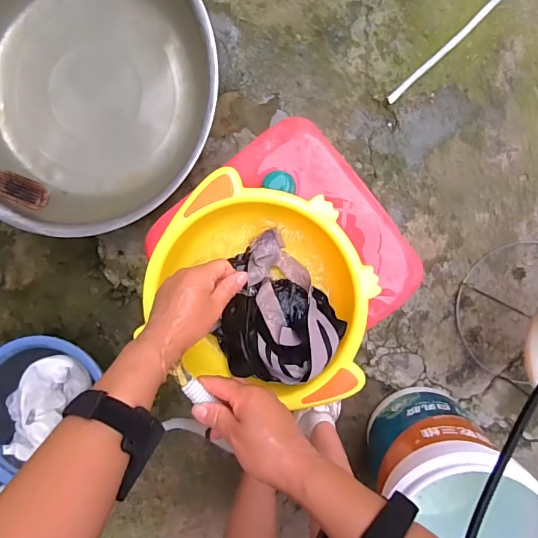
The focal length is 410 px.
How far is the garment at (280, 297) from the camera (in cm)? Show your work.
Edges: (229, 259), (317, 376)
Actual size ≈ 18.0 cm
Size in pixels = √((317 - 229)² + (376 - 259)²) = 146 px
Distance = focal length · actual size / size in pixels = 410 · 18.0 / 146 = 50.5 cm
